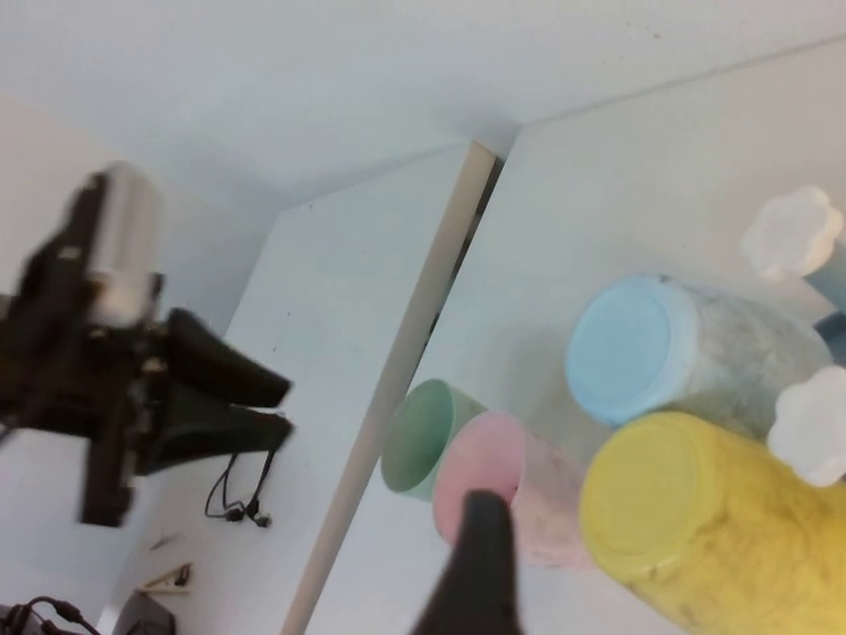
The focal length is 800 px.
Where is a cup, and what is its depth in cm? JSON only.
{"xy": [436, 409], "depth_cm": 51.5}
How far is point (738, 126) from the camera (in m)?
0.514
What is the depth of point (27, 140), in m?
1.206
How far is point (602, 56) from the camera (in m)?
0.593
